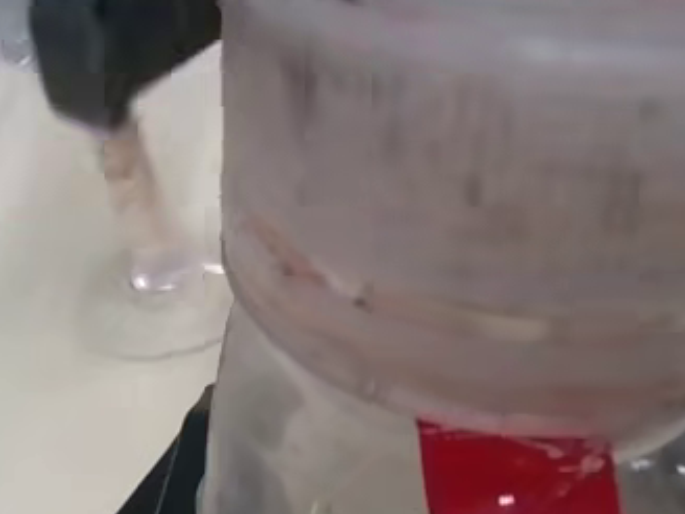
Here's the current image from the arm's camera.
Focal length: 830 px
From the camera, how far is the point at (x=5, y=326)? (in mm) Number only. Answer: 309
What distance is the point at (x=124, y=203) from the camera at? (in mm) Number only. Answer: 281
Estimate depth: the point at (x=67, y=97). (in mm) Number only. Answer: 59
